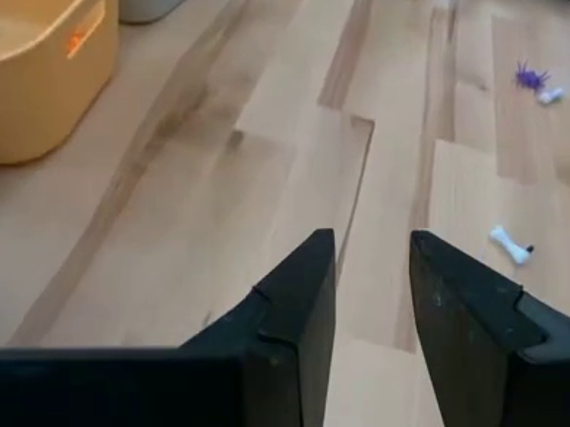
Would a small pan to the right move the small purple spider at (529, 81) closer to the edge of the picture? No
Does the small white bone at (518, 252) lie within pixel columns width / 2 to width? Yes
